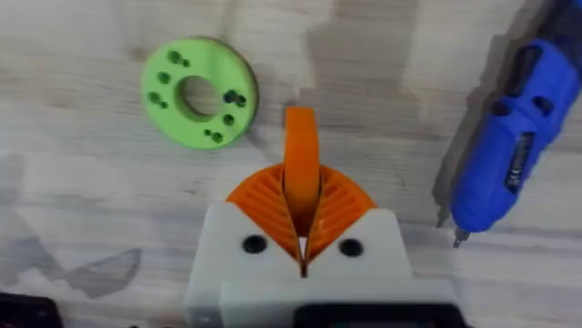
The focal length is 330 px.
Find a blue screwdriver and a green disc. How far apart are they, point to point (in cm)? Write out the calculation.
Blue screwdriver: pixel (526, 117), depth: about 23.6 cm
Green disc: pixel (191, 57), depth: about 24.8 cm
Gap in the image plane: about 24.6 cm
Depth gap = 24.8 - 23.6 = 1.2 cm
Distance = sqrt(gap in the image plane^2 + depth gap^2) = sqrt(24.6^2 + 1.2^2) = 24.6 cm
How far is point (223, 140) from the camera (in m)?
0.28
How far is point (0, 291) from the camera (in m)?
0.40
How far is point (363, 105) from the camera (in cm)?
27.8
